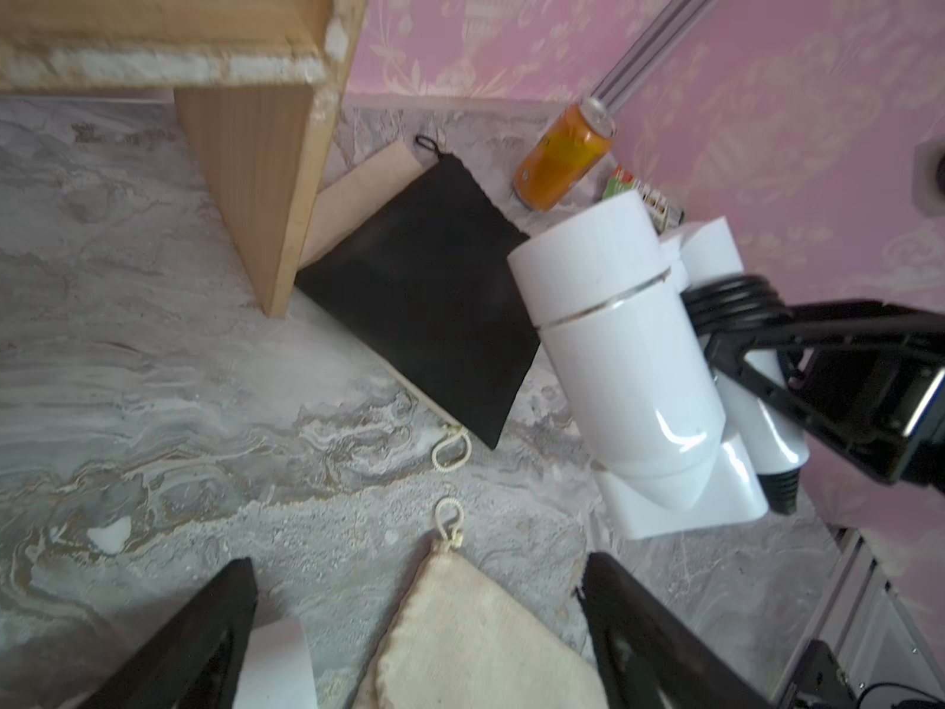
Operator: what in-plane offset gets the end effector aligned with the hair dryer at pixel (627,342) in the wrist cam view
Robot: 9.2 centimeters to the right, then 0.9 centimeters up
